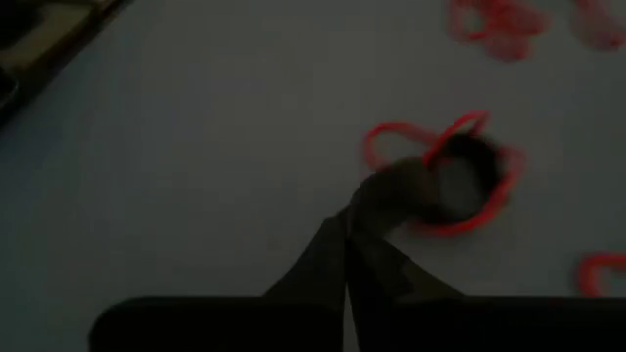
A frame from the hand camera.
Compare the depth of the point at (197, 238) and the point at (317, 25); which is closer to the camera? point at (197, 238)
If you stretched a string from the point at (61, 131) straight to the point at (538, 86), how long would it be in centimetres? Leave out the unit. 27.4
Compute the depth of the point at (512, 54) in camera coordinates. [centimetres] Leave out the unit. 21.7
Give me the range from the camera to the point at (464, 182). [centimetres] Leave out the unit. 15.7
